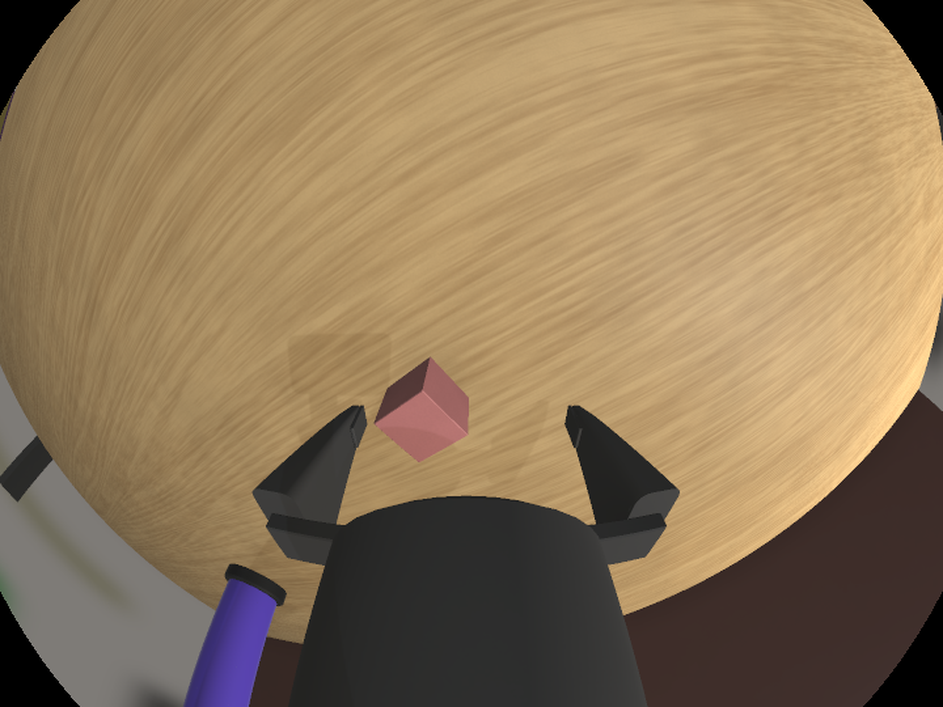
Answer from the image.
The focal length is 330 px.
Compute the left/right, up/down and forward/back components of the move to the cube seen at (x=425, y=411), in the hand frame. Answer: Left by 1.6 cm, up by 0.7 cm, back by 0.7 cm.
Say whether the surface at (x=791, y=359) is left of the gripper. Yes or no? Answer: No.
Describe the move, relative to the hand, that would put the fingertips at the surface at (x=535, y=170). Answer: Right by 2.7 cm, up by 9.8 cm, forward by 1.8 cm.
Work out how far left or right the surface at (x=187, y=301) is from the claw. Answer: Left by 15.4 cm.
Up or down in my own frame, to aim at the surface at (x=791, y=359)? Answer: Up.
